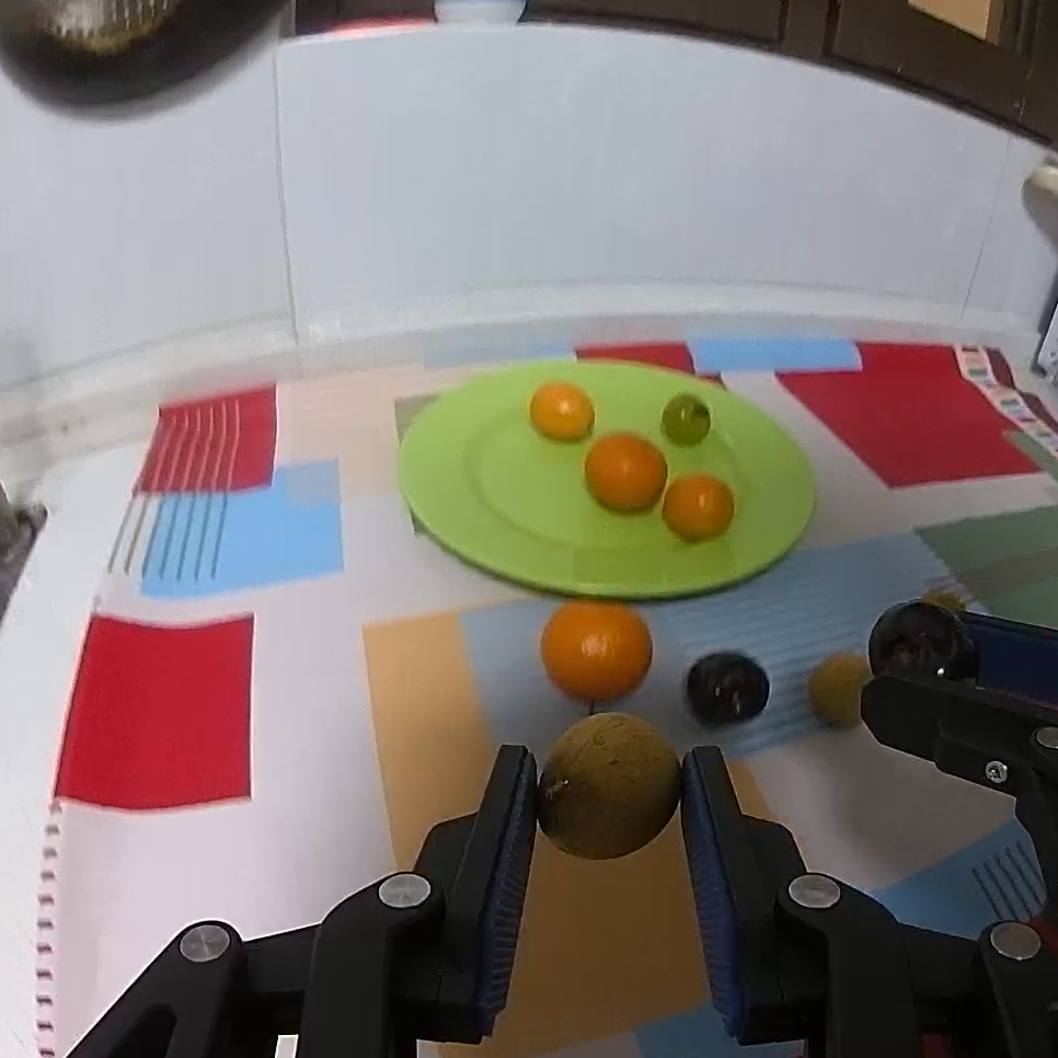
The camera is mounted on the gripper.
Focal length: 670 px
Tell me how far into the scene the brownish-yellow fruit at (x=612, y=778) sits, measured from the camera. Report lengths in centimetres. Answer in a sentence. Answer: Measured from the camera, the brownish-yellow fruit at (x=612, y=778) is 11.2 cm away.
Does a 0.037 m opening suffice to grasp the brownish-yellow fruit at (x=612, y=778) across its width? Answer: yep
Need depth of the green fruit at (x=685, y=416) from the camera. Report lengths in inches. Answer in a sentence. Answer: Looking through the camera, the green fruit at (x=685, y=416) is about 14.6 in away.
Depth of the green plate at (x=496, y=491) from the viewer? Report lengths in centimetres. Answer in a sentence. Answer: The camera is separated from the green plate at (x=496, y=491) by 33.7 cm.
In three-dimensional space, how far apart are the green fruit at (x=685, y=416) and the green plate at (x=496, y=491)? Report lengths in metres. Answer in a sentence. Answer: As the crow flies, the green fruit at (x=685, y=416) to the green plate at (x=496, y=491) is 0.116 m.
